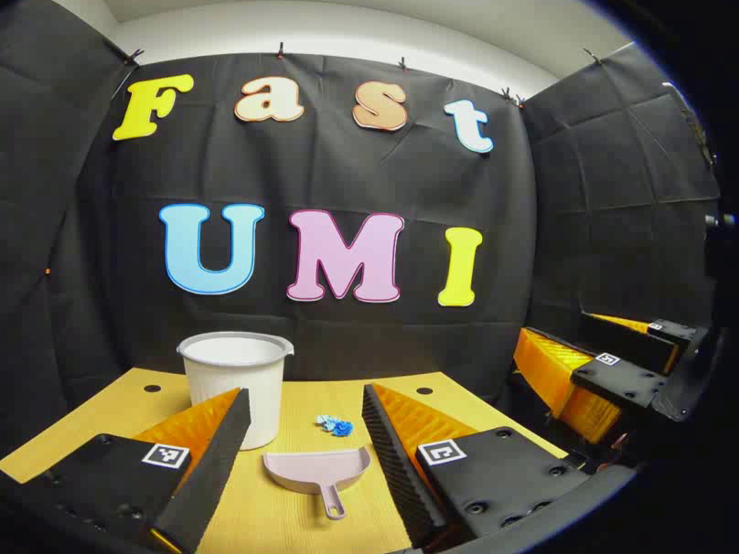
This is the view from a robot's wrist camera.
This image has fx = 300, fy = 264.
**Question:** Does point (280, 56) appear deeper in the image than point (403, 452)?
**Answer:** yes

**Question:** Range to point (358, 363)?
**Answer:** 0.879 metres

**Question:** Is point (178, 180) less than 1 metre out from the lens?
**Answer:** yes

